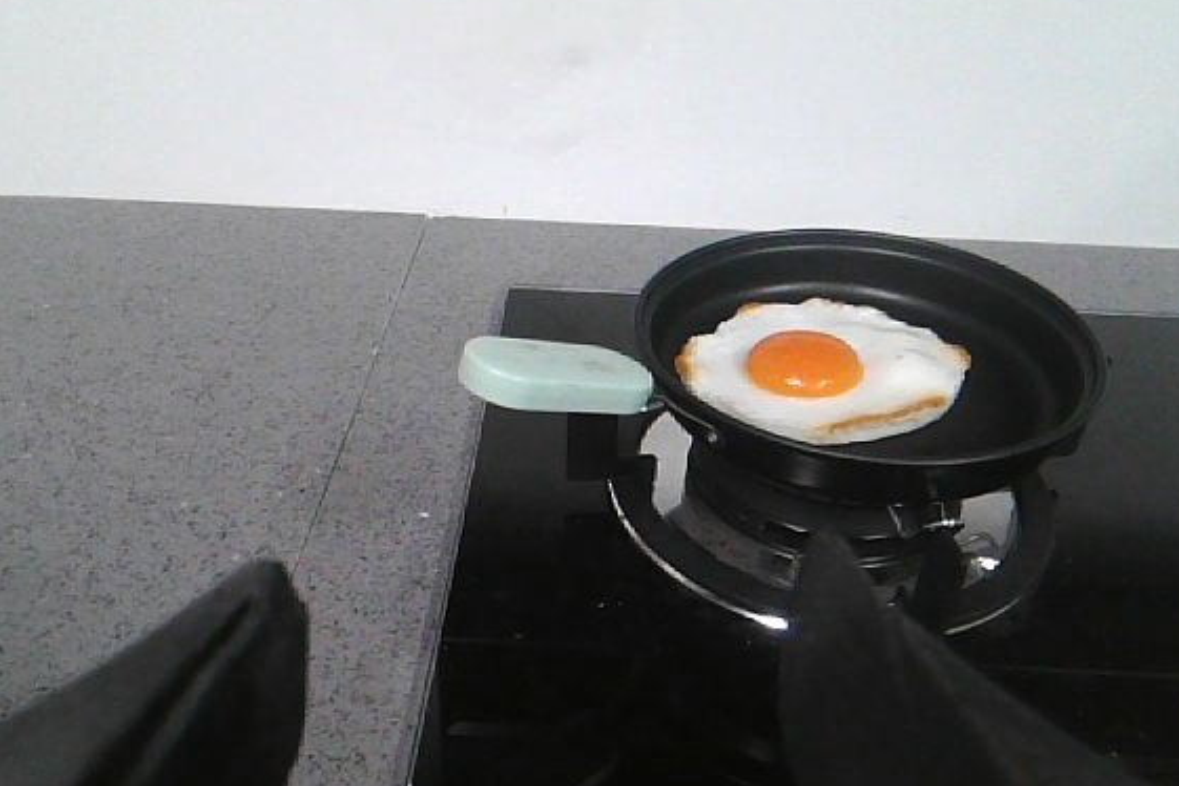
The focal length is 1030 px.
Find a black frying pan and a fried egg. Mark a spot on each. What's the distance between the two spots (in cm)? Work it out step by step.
Black frying pan: at (1041, 362), depth: about 39.0 cm
Fried egg: at (820, 364), depth: about 38.0 cm
Offset in the image plane: about 8.5 cm
Depth offset = 39.0 - 38.0 = 1.0 cm
Distance = sqrt(offset in the image plane^2 + depth offset^2) = sqrt(8.5^2 + 1.0^2) = 8.6 cm
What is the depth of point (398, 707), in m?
0.34
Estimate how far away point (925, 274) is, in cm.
44.0
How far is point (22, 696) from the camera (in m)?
0.34
